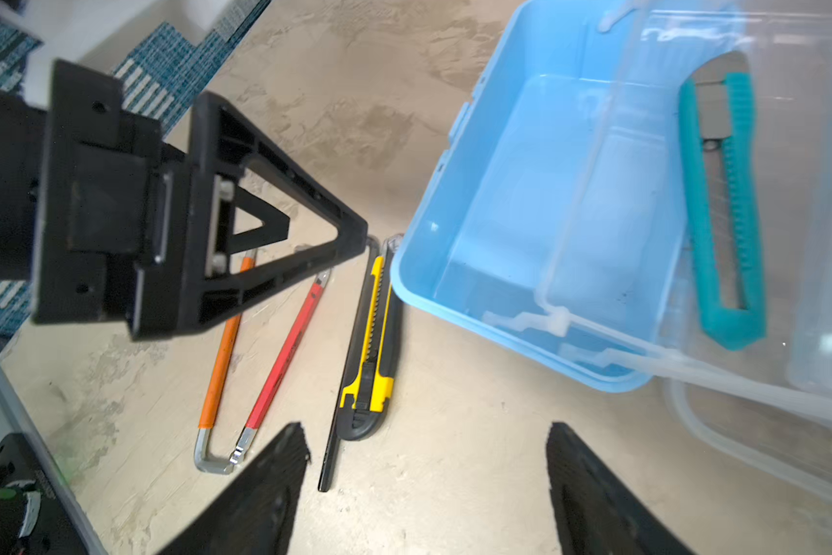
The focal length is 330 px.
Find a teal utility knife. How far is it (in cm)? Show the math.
Position in the image: (718, 99)
Edge pixels: (714, 58), (729, 349)
Size in the image = √((729 - 714)² + (349 - 58)²) = 291 px
Actual size ≈ 15.5 cm
Depth = focal length × actual size / size in the image = 330 × 15.5 / 291 = 17.6 cm
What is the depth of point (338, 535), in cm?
23.7
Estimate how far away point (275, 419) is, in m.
0.29
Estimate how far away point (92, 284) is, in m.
0.09
